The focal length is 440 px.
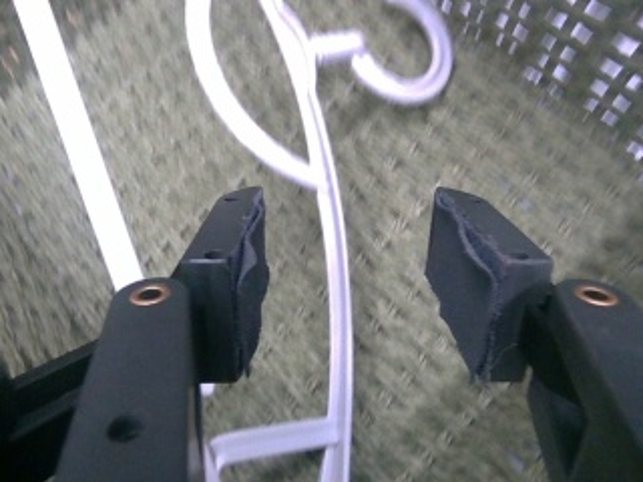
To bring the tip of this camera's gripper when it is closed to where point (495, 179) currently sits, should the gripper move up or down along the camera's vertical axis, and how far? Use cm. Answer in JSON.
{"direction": "up", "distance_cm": 2.5}

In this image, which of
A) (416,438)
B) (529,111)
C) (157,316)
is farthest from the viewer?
(529,111)

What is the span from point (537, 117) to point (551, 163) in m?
0.03

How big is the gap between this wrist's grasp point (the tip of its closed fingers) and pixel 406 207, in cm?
11.0

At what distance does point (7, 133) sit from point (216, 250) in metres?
0.25

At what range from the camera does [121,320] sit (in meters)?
0.07

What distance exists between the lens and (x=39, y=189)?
24.2 centimetres

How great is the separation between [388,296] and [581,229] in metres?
0.09

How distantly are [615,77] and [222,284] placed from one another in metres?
0.19

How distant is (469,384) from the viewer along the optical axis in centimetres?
18.5

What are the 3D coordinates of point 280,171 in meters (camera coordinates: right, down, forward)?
(-0.021, -0.036, 0.225)

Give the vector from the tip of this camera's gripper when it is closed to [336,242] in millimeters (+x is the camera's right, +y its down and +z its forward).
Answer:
(3, 5, 95)

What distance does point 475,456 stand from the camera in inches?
6.96

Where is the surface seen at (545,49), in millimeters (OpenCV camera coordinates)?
(103, -88, 199)

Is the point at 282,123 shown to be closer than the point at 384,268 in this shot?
No

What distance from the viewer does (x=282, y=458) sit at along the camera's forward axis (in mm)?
187

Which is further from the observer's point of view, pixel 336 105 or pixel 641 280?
pixel 336 105

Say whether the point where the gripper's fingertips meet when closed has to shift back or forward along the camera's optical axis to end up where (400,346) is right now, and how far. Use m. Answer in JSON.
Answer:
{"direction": "forward", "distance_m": 0.085}

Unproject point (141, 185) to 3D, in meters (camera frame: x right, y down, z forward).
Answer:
(-0.097, -0.030, 0.234)

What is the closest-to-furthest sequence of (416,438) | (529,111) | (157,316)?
(157,316), (416,438), (529,111)

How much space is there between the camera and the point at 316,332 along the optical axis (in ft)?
0.66

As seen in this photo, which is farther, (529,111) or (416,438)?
(529,111)

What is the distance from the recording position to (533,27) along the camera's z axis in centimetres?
19.6

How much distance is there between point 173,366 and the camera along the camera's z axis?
6.0 centimetres

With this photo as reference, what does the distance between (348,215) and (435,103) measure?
0.246 ft

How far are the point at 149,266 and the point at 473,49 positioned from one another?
7.97 inches

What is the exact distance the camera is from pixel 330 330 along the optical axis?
199 mm
